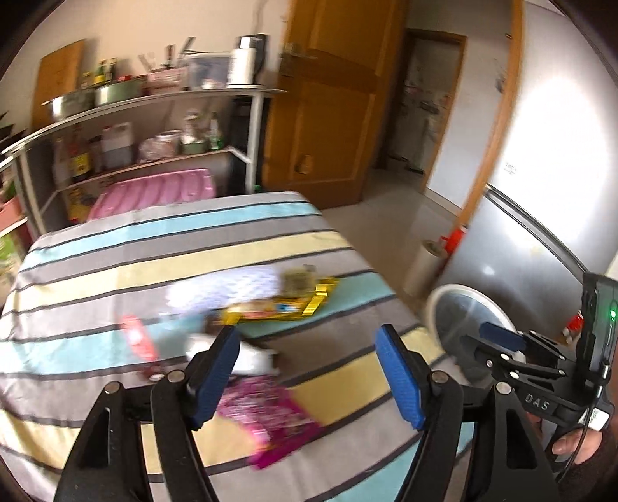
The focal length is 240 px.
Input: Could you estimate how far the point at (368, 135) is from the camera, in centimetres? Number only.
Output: 139.5
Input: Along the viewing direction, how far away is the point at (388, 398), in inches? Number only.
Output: 7.1
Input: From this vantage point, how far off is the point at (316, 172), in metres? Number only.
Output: 1.358
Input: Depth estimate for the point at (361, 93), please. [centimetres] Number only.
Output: 116.1
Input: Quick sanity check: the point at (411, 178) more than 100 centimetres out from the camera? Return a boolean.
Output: true
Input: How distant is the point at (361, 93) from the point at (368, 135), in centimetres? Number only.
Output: 30.0
